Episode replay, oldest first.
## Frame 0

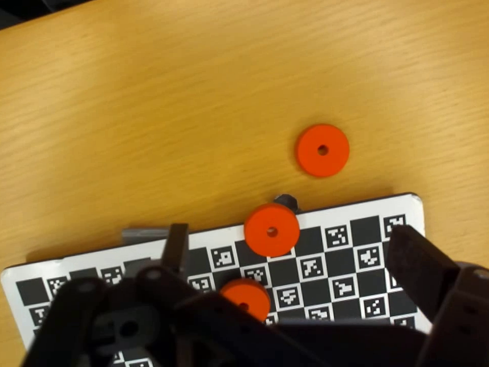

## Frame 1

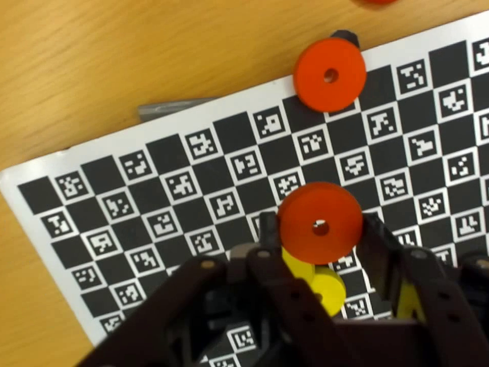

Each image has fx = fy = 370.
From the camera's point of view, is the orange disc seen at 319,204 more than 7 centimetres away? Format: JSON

{"result": true}

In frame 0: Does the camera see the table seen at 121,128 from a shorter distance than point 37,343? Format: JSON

{"result": false}

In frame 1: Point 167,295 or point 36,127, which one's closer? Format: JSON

{"result": "point 167,295"}

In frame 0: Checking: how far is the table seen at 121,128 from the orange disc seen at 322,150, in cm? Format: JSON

{"result_cm": 14.5}

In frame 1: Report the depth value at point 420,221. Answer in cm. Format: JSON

{"result_cm": 23.0}

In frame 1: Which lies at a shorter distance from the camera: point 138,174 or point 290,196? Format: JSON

{"result": "point 290,196"}

